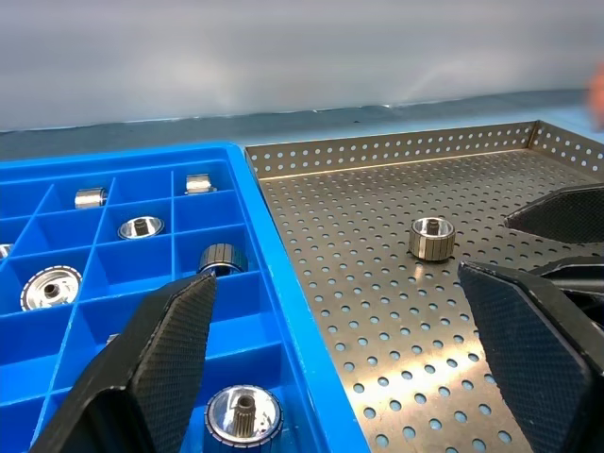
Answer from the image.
Roughly how much farther back than point (569, 276) is point (418, 304)? In centimeters, please.
10.7
If you stretched a string from point (569, 276) straight to point (40, 200), how long would it be? In centimeters, please.
36.2
Determine whether point (67, 177) is positioned at a distance of less than 20 cm from the camera.
no
